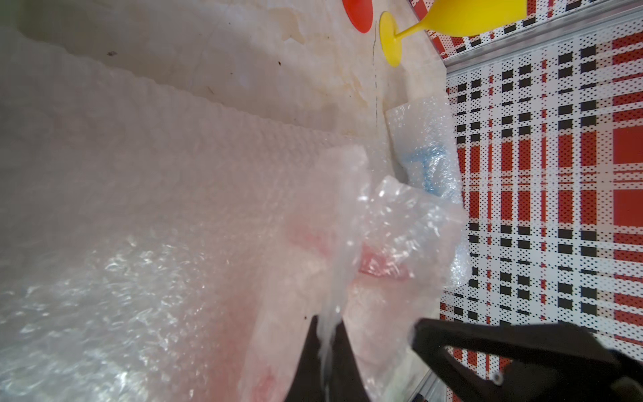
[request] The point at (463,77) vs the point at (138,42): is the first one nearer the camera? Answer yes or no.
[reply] No
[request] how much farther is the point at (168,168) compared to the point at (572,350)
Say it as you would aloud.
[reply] Two inches
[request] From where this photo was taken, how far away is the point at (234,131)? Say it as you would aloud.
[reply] Seven inches
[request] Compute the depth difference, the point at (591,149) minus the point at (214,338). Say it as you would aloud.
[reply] Twelve inches
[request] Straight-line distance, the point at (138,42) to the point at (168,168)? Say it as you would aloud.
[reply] Three inches
